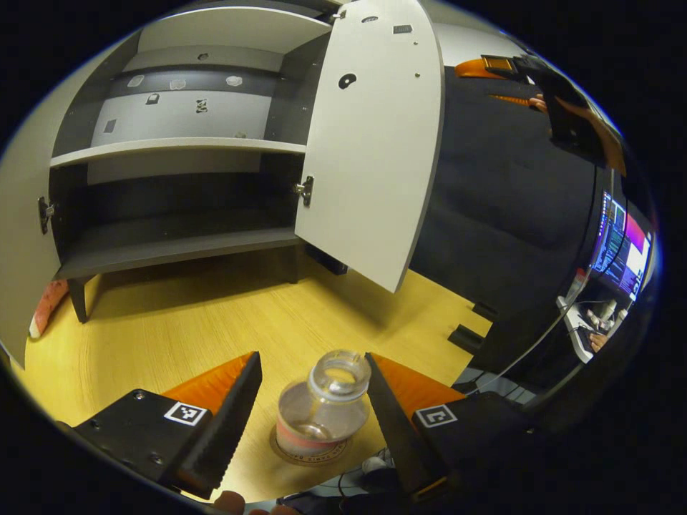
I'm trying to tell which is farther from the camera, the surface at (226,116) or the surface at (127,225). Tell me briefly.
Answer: The surface at (226,116) is farther.
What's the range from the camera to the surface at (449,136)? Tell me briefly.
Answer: About 32.7 in.
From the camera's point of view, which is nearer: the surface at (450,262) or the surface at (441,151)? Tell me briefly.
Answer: That would be the surface at (441,151).
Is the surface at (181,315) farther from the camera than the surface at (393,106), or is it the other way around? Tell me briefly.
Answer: That's the surface at (181,315).
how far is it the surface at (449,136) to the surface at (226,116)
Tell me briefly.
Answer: Somewhere around 35.8 in.
